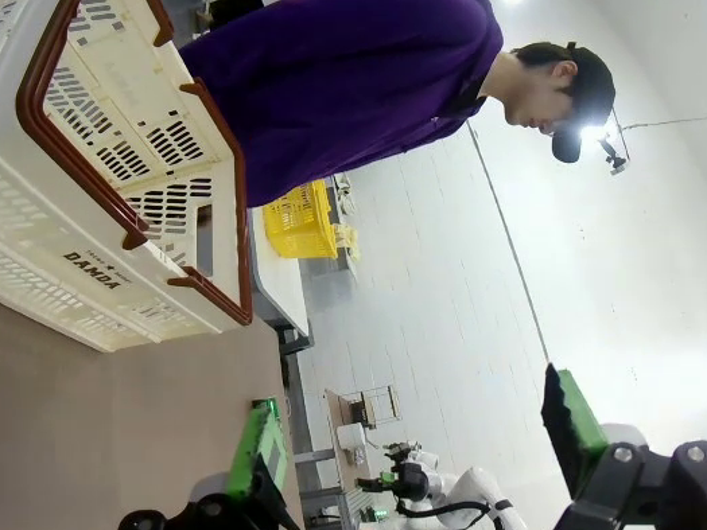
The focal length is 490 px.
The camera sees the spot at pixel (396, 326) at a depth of 15.2 feet.
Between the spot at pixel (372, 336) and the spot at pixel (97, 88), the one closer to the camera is the spot at pixel (97, 88).
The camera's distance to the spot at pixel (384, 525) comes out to 8.6 feet.
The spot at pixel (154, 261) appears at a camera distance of 1.2 feet.
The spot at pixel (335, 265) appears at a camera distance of 16.4 feet.
